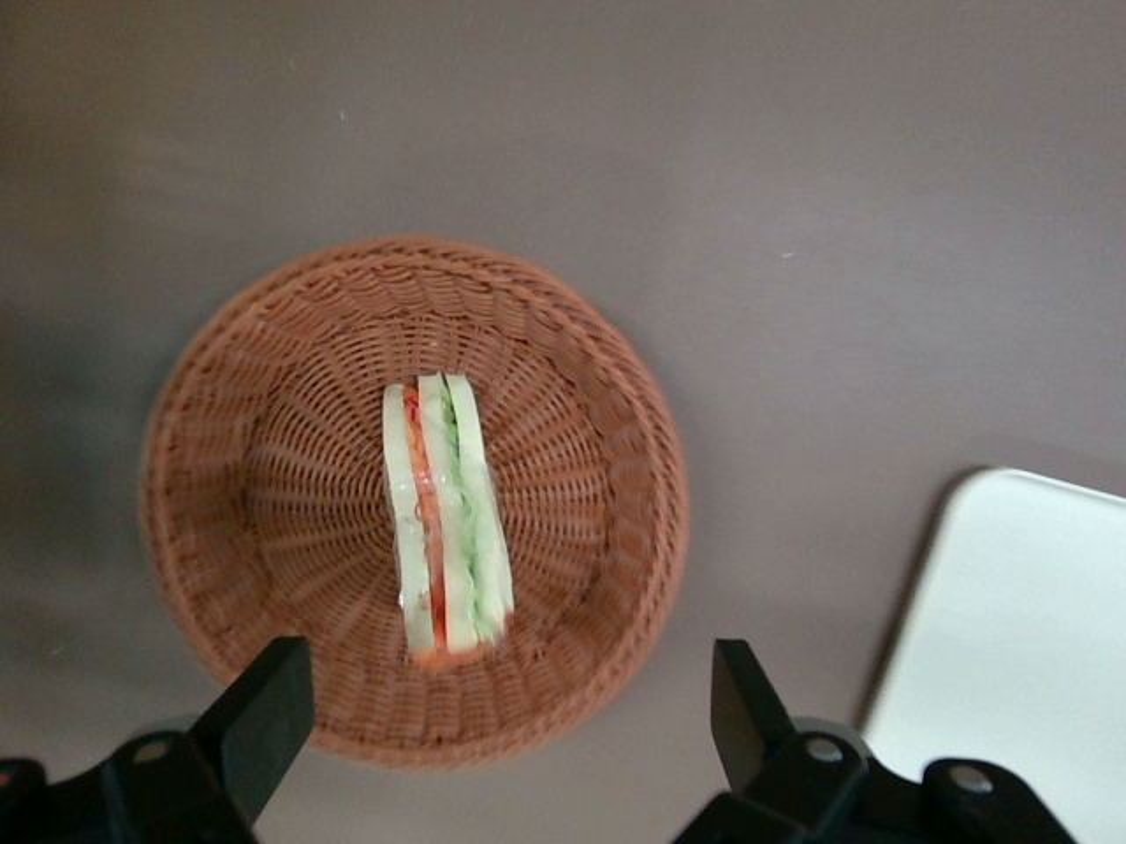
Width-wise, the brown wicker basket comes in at 0.289 m.
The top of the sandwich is 0.119 m above the table.
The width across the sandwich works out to 0.049 m.
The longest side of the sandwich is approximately 0.148 m.
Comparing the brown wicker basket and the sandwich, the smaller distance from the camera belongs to the sandwich.
